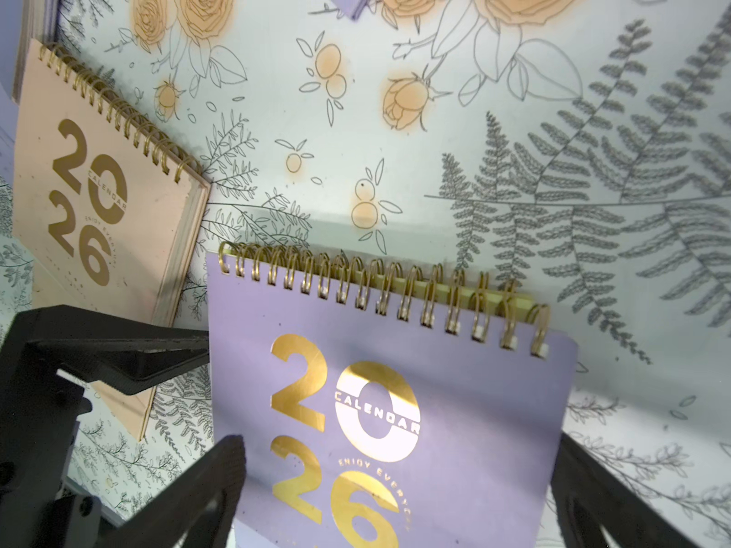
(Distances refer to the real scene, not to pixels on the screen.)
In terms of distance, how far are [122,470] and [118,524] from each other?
0.071m

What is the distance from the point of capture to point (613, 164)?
92 millimetres

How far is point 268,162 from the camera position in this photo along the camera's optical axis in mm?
154

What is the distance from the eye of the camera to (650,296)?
0.094m

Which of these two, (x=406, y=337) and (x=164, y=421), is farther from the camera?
(x=164, y=421)

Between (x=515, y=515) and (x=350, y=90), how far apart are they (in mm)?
157

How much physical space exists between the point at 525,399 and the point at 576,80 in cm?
9.5

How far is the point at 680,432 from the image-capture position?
0.096 metres

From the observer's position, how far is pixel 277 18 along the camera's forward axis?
138 mm

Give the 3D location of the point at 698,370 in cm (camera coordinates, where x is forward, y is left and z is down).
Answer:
(9.1, -10.9, 2.9)

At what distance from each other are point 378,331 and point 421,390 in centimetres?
2.4

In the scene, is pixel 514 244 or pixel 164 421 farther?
pixel 164 421

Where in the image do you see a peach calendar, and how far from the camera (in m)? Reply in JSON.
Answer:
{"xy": [99, 213], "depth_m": 0.201}

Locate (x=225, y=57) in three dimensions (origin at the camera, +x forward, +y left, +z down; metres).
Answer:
(0.155, 0.067, -0.097)

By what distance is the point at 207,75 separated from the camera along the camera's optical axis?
16.2 centimetres

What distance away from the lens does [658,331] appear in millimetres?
94

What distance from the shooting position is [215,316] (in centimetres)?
15.2
